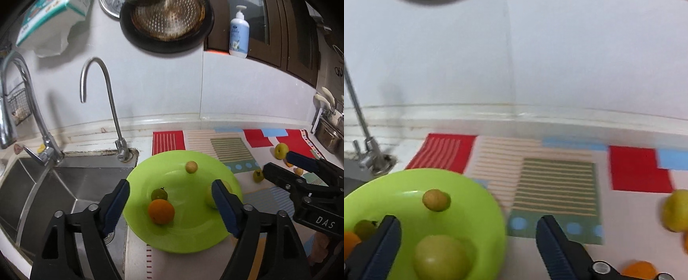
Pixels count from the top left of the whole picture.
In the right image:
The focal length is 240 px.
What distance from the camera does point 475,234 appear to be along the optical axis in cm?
23.6

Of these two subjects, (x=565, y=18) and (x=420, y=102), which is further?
(x=420, y=102)

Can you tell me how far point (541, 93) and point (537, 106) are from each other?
0.023 metres

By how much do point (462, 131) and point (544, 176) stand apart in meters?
0.162

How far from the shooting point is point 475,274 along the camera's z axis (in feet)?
0.636

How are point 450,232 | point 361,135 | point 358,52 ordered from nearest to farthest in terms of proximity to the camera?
1. point 450,232
2. point 358,52
3. point 361,135

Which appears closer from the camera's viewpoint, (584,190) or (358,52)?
(584,190)

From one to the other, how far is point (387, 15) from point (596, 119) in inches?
14.66

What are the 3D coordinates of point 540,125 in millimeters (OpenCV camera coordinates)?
(39, -22, 378)

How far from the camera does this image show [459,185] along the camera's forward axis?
11.40 inches

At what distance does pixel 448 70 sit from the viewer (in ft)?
1.201

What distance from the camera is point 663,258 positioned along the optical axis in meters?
0.209

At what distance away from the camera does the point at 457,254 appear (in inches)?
7.28

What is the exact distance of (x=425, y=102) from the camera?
405 mm

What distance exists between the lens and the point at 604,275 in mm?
73

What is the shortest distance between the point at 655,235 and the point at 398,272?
0.286m

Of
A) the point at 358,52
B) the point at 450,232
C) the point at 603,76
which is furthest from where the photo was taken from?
the point at 358,52

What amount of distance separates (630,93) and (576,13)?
13.9cm

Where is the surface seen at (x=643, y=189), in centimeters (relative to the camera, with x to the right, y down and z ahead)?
(17.8, 6.4, 29.9)

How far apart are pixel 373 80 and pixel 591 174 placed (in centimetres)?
40.9

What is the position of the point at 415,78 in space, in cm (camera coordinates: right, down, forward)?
(-16.7, -10.8, 38.0)

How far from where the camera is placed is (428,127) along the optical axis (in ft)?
1.349

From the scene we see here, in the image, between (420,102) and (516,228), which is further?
(420,102)
